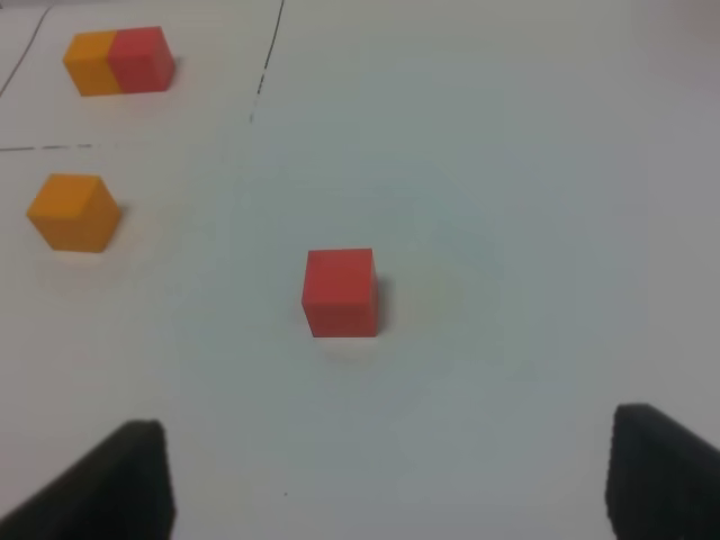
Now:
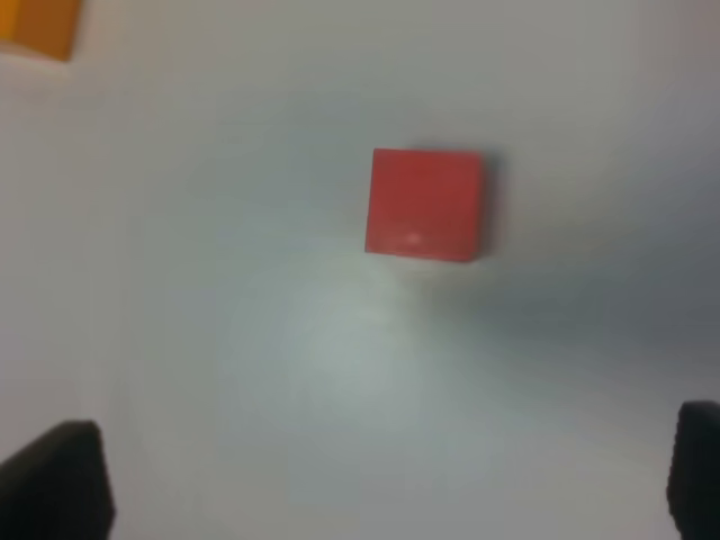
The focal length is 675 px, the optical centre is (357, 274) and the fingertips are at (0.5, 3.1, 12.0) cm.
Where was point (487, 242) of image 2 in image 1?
[382, 324]
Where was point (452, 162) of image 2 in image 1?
[355, 255]
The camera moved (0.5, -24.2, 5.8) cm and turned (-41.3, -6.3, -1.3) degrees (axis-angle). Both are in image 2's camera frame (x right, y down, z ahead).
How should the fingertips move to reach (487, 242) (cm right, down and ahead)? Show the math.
In image 1: (382, 324)
Lens distortion: small
Corrected for the turn = (382, 324) rotated by (41.3, 6.3, 1.3) degrees = (482, -238)
Parallax in y = -238 - 242 = -480 px
Pixels from centre = -238 - 274 = -512 px
Depth = (focal length × move down - pixels from centre × move ahead) / parallax = (675 × (-24.2) - (-512) × 5.8) / (-480) = (-16335 - (-2969.6)) / (-480) = -13365.4 / (-480) = 27.8 cm
Right of the camera = (x - centre x) × depth / focal length = (487 - 357) × 27.8 / 675 = 5.4 cm
Down from the camera = (y - centre y) × depth / focal length = (242 - 274) × 27.8 / 675 = -1.3 cm
Offset = (right, down, depth) - fingertips = (5.4, -1.3, 27.8) - (0.5, 3.1, 12.0) = (4.9, -4.4, 15.8) cm
Would closing now pinch that exact spot? no
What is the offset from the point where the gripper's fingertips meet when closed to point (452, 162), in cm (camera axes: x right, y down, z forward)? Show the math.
In image 1: (355, 255)
Lens distortion: small
Corrected for the turn = (355, 255) rotated by (41.3, 6.3, 1.3) degrees = (454, -356)
Parallax in y = -356 - 162 = -518 px
Pixels from centre = -356 - 274 = -630 px
Depth = (focal length × move down - pixels from centre × move ahead) / parallax = (675 × (-24.2) - (-630) × 5.8) / (-518) = (-16335 - (-3654)) / (-518) = -12681 / (-518) = 24.5 cm
Right of the camera = (x - centre x) × depth / focal length = (452 - 357) × 24.5 / 675 = 3.4 cm
Down from the camera = (y - centre y) × depth / focal length = (162 - 274) × 24.5 / 675 = -4.1 cm
Offset = (right, down, depth) - fingertips = (3.4, -4.1, 24.5) - (0.5, 3.1, 12.0) = (2.9, -7.2, 12.5) cm
Would closing now pinch that exact spot? no
